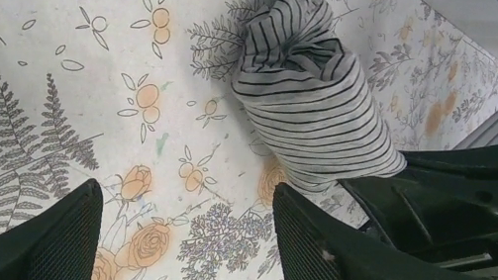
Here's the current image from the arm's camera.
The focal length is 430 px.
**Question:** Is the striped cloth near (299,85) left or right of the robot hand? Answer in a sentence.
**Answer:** The lateral correction needed for the striped cloth near (299,85) is to the right.

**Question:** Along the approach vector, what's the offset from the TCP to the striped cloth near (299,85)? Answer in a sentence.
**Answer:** Along where the gripper points, the separation between its tips and the striped cloth near (299,85) is 73 mm.

